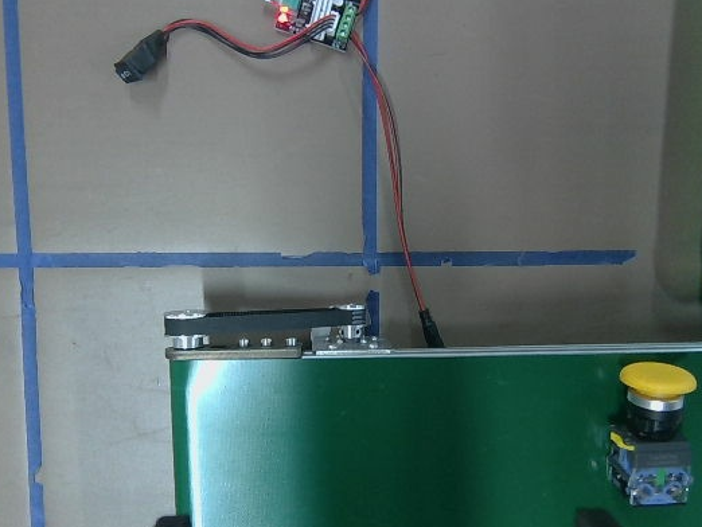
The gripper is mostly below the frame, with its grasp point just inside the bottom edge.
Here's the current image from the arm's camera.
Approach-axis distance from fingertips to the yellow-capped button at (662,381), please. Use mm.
I'd say 193 mm.

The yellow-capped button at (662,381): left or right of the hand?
The answer is right.

